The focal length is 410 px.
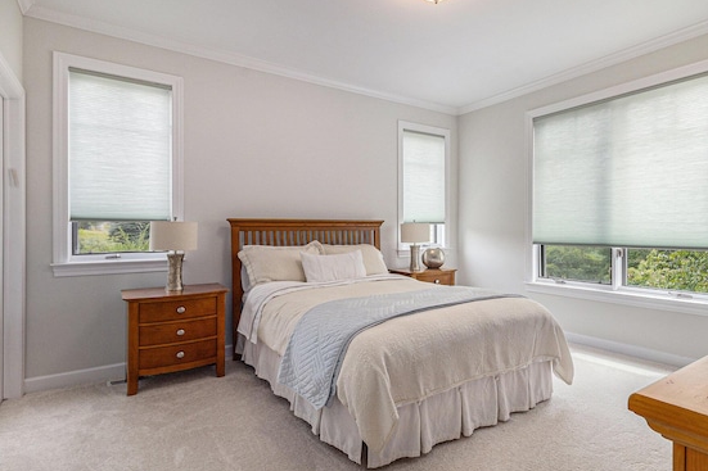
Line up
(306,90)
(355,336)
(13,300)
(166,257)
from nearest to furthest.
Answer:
(355,336), (13,300), (166,257), (306,90)

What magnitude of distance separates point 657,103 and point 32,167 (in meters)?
5.19

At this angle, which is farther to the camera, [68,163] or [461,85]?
[461,85]

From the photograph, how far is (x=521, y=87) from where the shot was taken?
474 cm

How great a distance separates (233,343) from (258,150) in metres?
1.89

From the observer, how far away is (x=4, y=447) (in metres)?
2.35

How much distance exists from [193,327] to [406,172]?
10.4 feet

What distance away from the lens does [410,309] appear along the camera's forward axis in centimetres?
244

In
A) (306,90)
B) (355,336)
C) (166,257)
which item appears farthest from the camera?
(306,90)

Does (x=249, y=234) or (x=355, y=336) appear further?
(x=249, y=234)

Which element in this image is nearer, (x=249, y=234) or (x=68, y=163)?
(x=68, y=163)

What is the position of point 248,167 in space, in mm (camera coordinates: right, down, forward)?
(-1032, -667, 4118)

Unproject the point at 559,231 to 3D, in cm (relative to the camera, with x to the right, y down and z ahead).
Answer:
(223, -4, 439)

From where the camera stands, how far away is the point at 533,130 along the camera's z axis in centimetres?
469

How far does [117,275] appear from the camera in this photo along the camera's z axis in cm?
350

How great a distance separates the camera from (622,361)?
11.9 feet

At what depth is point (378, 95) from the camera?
4979 mm

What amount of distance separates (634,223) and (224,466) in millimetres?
3879

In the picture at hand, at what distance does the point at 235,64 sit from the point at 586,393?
415cm

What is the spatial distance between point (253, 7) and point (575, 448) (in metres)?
3.61

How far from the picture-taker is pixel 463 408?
2.35 meters

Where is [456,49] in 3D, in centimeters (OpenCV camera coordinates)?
(95, -171, 382)

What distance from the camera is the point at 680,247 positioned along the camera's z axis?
3429 mm
